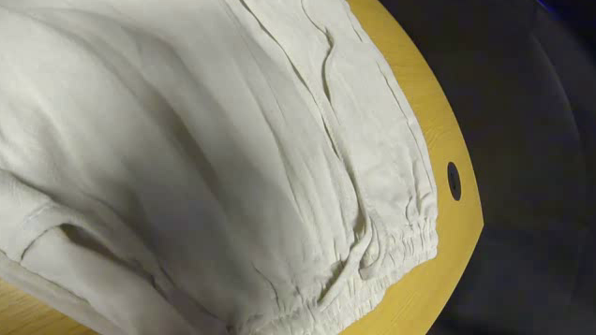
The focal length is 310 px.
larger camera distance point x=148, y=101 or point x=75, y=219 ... Point x=148, y=101
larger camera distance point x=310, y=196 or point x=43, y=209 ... Point x=310, y=196
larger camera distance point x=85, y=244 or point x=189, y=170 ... Point x=189, y=170
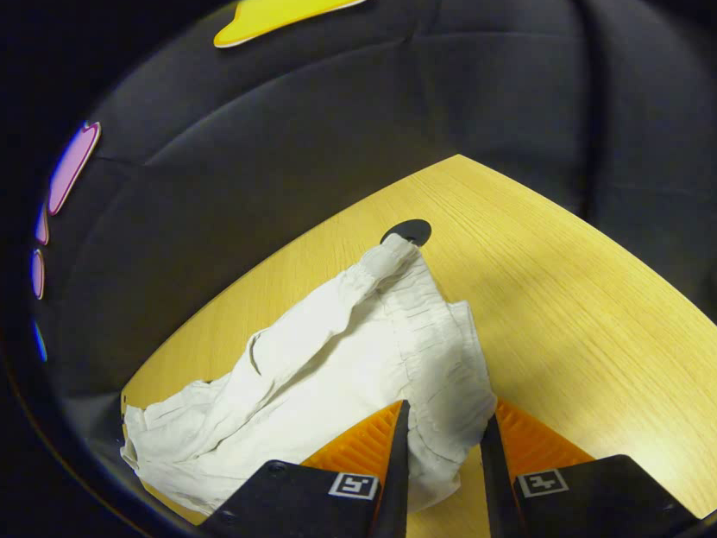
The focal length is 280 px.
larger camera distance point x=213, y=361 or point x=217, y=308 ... Point x=217, y=308
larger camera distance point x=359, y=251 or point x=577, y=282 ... Point x=359, y=251
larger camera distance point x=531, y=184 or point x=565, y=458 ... Point x=531, y=184
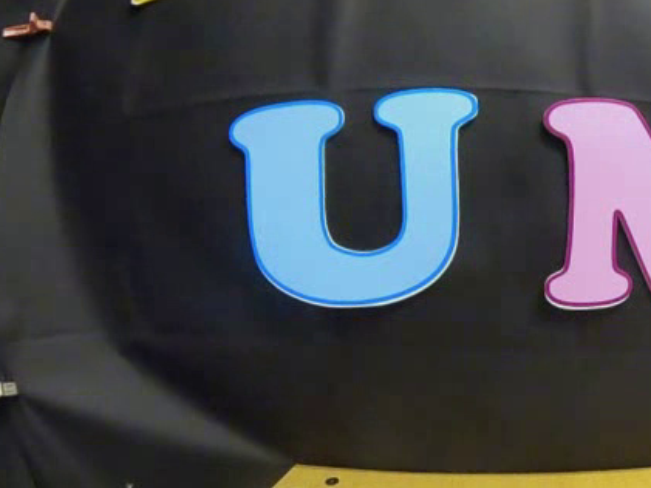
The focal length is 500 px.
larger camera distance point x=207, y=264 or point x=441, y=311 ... Point x=207, y=264
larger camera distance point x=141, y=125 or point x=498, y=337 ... Point x=141, y=125
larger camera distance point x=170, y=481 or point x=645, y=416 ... Point x=170, y=481
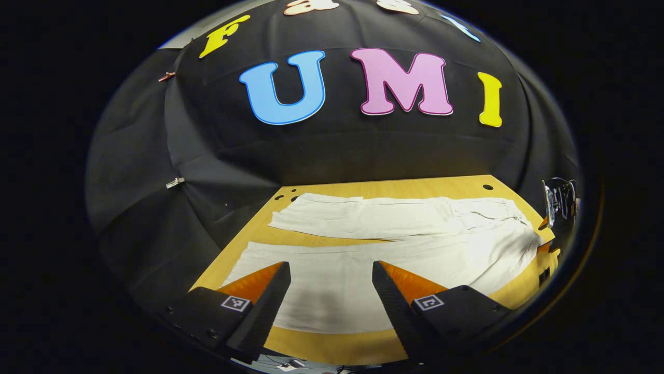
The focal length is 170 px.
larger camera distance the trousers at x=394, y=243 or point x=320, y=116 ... Point x=320, y=116
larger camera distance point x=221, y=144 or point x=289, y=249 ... Point x=221, y=144
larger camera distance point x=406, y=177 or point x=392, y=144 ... Point x=406, y=177
